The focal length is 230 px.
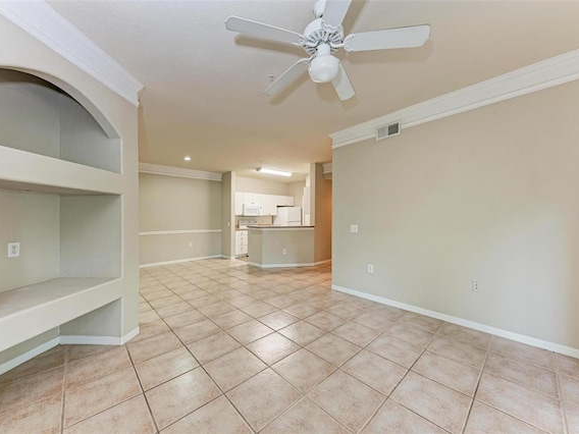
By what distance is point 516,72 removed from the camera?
2232mm

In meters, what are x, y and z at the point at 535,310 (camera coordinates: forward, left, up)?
(2.22, -2.33, -0.89)

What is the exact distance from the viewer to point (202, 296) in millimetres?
3617

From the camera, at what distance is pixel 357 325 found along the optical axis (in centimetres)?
266

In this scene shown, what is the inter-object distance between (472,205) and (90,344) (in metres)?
4.17

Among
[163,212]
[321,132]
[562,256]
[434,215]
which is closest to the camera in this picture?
[562,256]

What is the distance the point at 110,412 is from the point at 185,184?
591cm

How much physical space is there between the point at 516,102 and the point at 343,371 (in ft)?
9.88

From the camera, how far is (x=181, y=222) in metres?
6.58

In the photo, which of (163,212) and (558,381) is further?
(163,212)

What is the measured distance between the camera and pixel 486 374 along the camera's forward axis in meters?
1.84

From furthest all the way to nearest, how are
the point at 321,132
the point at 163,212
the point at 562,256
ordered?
the point at 163,212 → the point at 321,132 → the point at 562,256

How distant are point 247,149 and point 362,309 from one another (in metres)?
3.54

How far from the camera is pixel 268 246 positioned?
5.69 meters

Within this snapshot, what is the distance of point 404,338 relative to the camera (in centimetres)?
237

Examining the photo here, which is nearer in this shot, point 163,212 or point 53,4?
point 53,4

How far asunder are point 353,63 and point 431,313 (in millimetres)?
2918

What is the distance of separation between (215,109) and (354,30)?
1.90 metres

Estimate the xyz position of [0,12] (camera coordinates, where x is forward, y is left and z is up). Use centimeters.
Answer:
(131, 162, 114)

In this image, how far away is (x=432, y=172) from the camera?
113 inches

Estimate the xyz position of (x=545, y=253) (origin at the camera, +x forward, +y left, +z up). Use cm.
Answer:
(217, -238, -34)

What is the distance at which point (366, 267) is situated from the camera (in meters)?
3.54

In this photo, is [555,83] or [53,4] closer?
[53,4]
